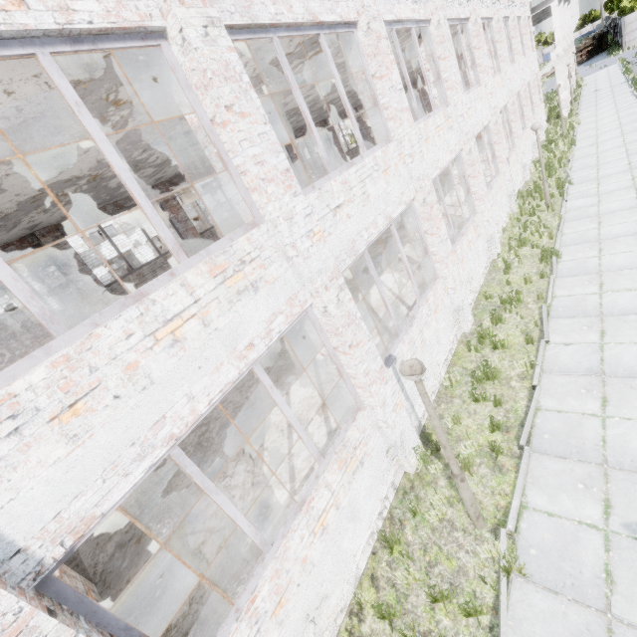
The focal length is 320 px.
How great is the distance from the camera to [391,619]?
4.55 metres

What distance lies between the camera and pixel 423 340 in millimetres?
7324

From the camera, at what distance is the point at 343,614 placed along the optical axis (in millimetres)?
4828

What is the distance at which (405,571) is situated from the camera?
466cm

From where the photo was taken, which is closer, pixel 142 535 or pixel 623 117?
pixel 142 535

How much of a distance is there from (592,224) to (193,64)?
508 inches

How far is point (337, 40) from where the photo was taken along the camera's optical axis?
7.65 metres

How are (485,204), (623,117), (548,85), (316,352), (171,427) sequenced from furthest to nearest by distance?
(548,85), (623,117), (485,204), (316,352), (171,427)

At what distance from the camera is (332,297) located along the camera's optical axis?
188 inches

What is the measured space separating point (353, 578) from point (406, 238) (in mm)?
12722

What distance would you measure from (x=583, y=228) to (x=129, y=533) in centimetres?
1555

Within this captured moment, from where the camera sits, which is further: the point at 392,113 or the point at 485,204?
the point at 485,204

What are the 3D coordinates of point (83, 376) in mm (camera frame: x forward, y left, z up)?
(2670, 1973, -488)

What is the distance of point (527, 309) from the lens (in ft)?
28.6

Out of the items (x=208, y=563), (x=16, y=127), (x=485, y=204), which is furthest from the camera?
(x=485, y=204)

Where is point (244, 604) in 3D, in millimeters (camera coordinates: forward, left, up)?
(3758, 875, -3376)

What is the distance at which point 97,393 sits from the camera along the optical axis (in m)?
2.73

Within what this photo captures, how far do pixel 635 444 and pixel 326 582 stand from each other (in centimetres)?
520

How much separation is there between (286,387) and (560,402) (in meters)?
6.06

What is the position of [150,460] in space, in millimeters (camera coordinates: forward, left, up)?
(3008, 1584, -1339)

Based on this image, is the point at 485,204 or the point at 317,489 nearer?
the point at 317,489

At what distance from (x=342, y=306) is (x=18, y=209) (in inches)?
320

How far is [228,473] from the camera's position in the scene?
682 cm
